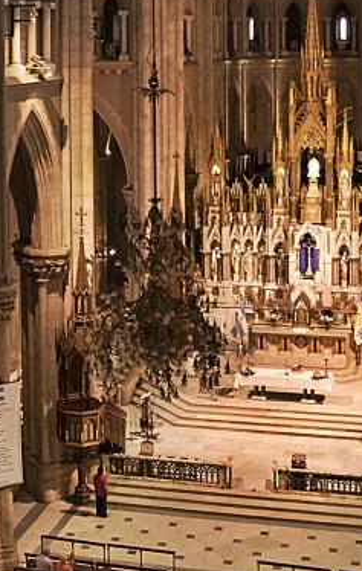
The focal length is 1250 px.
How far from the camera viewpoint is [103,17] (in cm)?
3508

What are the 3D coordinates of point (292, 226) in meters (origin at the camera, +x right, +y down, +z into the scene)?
(3.15, -1.67, 35.50)

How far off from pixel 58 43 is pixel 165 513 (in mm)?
10000

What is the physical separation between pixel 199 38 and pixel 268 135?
7536 mm

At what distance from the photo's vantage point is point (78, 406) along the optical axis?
86.4ft

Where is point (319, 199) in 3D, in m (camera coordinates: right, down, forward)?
(4.00, -2.49, 36.12)

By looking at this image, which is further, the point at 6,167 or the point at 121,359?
the point at 6,167

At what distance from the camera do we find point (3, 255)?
74.7 ft

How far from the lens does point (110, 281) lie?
39.0 metres

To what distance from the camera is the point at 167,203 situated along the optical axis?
34.5 m

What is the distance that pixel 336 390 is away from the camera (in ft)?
104

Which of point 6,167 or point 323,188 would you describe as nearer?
point 6,167

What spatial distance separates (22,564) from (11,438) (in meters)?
2.60

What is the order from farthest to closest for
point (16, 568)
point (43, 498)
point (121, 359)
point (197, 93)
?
1. point (197, 93)
2. point (43, 498)
3. point (16, 568)
4. point (121, 359)

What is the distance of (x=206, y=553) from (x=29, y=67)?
9.91 metres

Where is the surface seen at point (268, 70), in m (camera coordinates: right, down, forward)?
(3.36, -8.24, 47.75)

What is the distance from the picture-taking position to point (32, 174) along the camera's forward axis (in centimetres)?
2633

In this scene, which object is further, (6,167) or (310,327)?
(310,327)

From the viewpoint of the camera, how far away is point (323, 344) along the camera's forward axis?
33427 mm

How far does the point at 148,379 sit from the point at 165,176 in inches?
635

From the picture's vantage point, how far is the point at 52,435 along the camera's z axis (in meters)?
26.4

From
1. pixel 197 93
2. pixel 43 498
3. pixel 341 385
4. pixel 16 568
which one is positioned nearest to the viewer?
pixel 16 568

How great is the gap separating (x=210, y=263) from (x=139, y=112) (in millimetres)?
4825
